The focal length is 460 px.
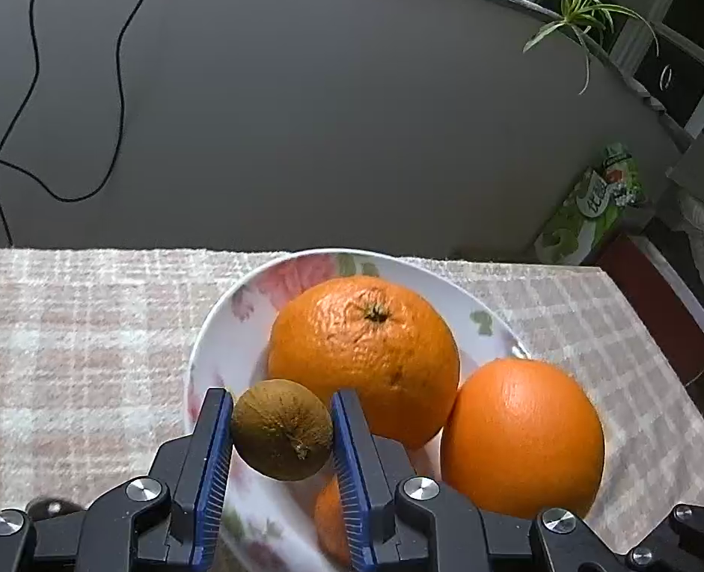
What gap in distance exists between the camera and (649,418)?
1.013 ft

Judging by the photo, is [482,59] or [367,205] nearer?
[482,59]

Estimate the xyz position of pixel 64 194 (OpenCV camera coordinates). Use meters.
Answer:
(-0.323, -0.107, 0.443)

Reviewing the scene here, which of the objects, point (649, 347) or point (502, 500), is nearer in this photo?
point (502, 500)

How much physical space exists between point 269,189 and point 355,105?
6.16 inches

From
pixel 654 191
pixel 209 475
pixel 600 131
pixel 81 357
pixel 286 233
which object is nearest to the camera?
pixel 209 475

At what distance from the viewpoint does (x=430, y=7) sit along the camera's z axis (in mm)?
466

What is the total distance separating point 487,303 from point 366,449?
0.782 ft

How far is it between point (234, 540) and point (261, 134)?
479 mm

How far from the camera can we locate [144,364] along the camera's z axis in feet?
0.591

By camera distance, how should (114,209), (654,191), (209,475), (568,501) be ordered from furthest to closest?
(654,191)
(114,209)
(568,501)
(209,475)

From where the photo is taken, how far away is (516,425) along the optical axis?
146mm

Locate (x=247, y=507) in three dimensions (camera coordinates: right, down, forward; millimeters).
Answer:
(-31, 71, 132)

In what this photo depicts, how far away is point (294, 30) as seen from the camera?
431mm

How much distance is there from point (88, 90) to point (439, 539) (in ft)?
1.550

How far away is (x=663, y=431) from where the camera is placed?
1.000 feet

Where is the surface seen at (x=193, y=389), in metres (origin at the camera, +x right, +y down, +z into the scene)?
(-0.052, 0.035, 0.145)

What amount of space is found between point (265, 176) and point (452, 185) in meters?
0.311

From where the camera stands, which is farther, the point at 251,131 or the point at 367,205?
the point at 367,205

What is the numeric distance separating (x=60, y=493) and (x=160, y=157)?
1.427 ft

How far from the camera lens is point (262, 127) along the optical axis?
0.508 meters

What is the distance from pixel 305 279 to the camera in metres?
0.213

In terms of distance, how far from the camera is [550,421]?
0.146 m
